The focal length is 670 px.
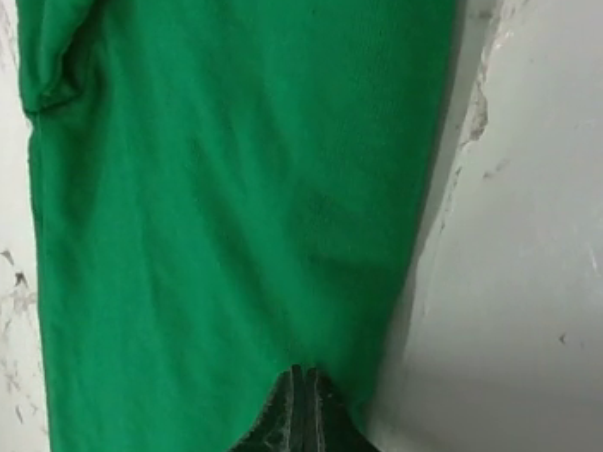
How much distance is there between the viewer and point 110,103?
0.659 feet

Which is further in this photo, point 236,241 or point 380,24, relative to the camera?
point 236,241

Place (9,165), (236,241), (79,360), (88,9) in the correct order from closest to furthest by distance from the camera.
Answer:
(236,241) → (88,9) → (79,360) → (9,165)

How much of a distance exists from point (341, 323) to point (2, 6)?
0.217 metres

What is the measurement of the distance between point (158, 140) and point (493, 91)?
3.91 inches

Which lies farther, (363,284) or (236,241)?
(236,241)

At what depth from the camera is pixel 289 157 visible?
138 mm

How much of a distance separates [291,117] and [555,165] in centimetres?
5.4

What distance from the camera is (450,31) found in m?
0.113

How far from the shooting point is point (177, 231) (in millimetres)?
178

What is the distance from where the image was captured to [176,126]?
0.173 m

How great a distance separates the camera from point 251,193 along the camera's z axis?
0.151 meters

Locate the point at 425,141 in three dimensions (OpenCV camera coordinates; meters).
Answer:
(0.022, -0.014, 0.118)

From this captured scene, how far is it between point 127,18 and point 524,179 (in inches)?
4.86

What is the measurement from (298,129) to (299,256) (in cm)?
2.6

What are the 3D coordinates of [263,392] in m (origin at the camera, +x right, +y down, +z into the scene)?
(-0.009, 0.039, 0.156)

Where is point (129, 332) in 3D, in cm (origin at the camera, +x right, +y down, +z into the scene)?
(-5.4, 3.4, 21.1)

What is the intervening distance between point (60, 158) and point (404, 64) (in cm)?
13.8

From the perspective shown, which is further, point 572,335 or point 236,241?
point 236,241

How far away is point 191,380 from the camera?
18.3 centimetres

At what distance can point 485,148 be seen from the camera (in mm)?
112

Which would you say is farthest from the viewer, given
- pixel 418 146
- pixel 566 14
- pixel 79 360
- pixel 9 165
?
pixel 9 165

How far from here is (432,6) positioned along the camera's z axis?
11.1cm
